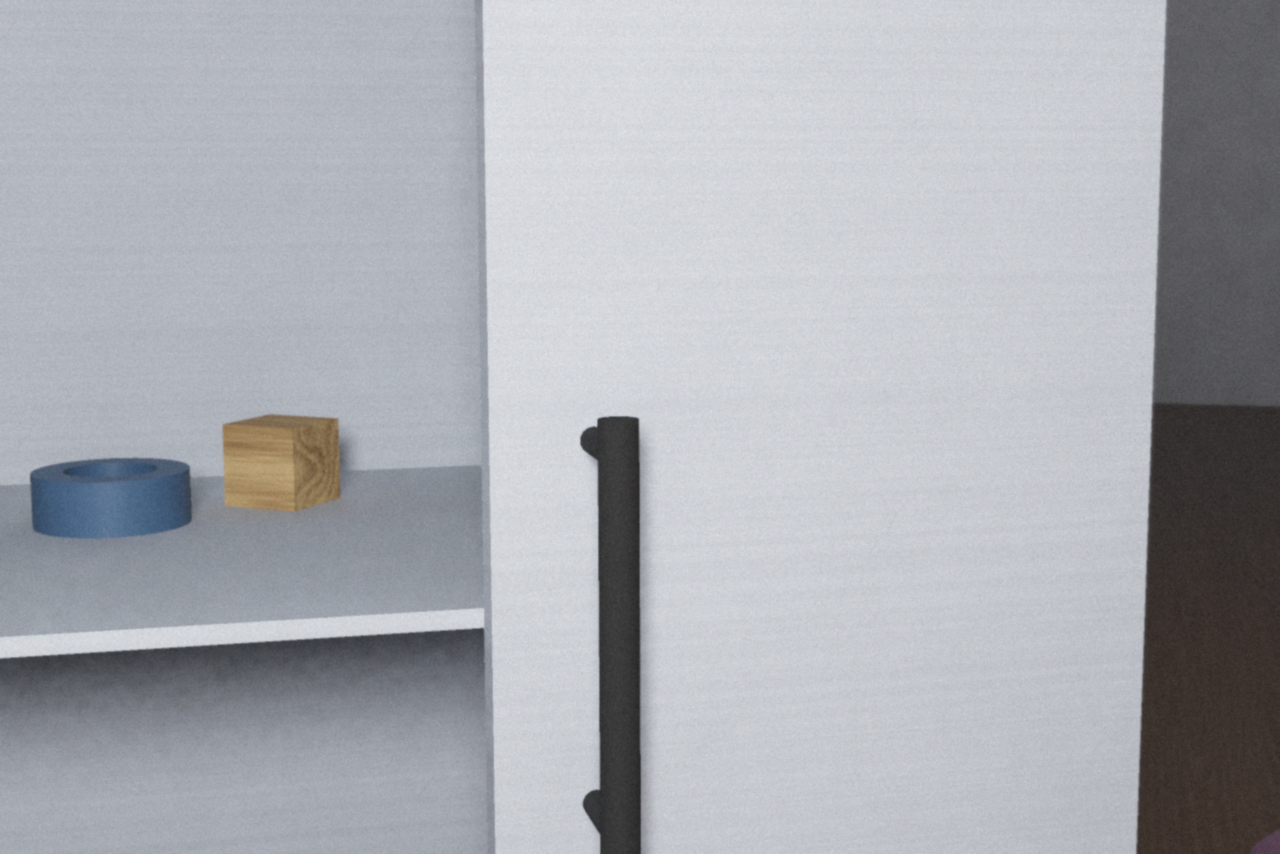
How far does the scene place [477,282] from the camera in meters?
0.770

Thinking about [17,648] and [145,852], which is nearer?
[17,648]

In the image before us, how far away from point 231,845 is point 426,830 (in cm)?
8.1

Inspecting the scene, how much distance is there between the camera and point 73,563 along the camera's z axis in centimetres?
59.0

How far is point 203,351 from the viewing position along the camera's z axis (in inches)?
29.41

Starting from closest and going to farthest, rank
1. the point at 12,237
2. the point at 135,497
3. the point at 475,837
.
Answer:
the point at 135,497 < the point at 12,237 < the point at 475,837

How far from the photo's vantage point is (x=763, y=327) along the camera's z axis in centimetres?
52.2

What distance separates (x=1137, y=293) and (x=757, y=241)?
0.387ft

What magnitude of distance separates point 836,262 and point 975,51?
0.071 metres

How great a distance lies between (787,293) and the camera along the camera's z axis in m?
0.522

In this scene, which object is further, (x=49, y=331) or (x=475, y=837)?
(x=475, y=837)

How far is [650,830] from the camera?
53.4cm

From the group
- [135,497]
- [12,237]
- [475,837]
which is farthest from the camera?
[475,837]

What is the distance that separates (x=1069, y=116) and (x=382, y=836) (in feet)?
1.425

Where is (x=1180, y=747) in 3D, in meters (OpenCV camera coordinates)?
(0.398, 0.236, 1.376)

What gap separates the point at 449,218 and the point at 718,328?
10.63 inches

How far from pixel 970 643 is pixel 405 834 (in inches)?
13.06

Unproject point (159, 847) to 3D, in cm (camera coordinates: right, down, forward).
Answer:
(-19.8, 17.3, 77.0)

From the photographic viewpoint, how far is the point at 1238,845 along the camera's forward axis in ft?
3.868

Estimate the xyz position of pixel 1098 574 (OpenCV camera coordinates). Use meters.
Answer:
(0.137, 0.044, 0.558)

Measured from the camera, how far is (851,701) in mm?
544

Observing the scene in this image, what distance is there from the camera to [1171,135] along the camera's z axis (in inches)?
128.54
